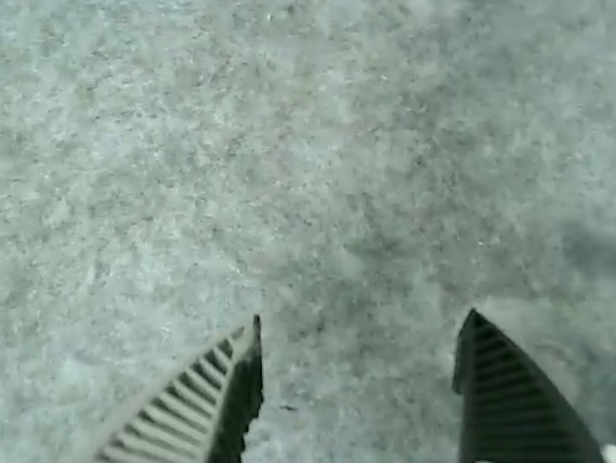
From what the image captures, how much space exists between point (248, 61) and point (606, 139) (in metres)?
0.108

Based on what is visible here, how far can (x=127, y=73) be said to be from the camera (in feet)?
0.586

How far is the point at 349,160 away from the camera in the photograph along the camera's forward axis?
166mm

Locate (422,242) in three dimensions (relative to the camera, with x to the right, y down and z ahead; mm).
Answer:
(33, 3, 160)

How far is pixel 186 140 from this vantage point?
0.566ft

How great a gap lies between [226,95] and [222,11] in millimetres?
28

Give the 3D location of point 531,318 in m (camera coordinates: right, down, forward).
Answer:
(0.061, 0.024, 0.153)

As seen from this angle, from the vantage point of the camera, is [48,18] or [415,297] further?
[48,18]

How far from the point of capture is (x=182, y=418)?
3.60 inches

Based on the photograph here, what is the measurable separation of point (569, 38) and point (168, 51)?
0.122 m

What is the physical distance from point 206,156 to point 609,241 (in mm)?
118

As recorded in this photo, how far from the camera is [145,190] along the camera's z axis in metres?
0.171

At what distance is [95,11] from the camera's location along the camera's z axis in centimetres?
18.3

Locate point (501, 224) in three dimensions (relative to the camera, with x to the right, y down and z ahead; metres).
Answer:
(0.055, -0.002, 0.158)

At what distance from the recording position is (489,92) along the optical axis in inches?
6.52

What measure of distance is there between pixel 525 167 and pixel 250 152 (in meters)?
0.081

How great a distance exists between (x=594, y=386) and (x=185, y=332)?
0.113 metres

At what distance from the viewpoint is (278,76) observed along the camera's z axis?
17.3 centimetres

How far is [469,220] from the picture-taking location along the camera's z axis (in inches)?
6.27

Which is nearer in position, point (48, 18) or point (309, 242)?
point (309, 242)
